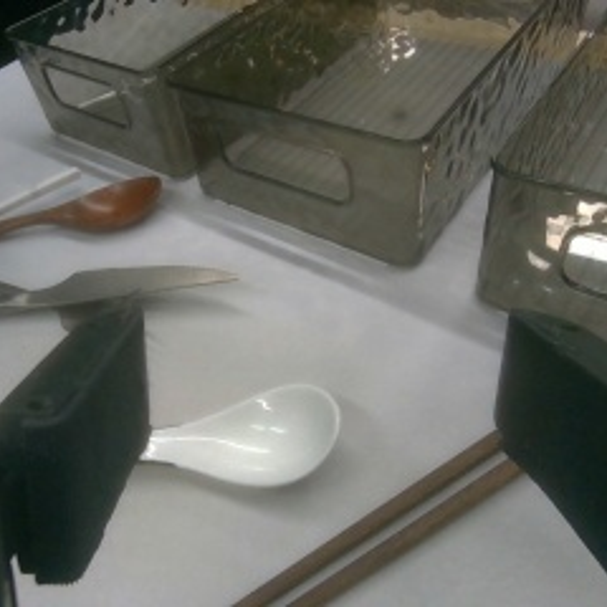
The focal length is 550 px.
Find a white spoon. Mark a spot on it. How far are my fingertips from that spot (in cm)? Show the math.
Where the fingertips would meet: pixel (316, 336), depth ≈ 11.2 cm
White spoon: pixel (256, 438), depth ≈ 23.4 cm
Ahead = object depth - fingertip depth = 23.4 - 11.2 = 12.2 cm
Right of the fingertips ≈ -1.6 cm
Down from the fingertips ≈ 5.1 cm
Straight-line distance = sqrt(ahead^2 + right^2 + down^2) = sqrt(12.2^2 + (-1.6)^2 + 5.1^2) = 13.3 cm
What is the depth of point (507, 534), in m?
0.195
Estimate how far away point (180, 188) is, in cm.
36.0
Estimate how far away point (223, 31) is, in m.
0.344
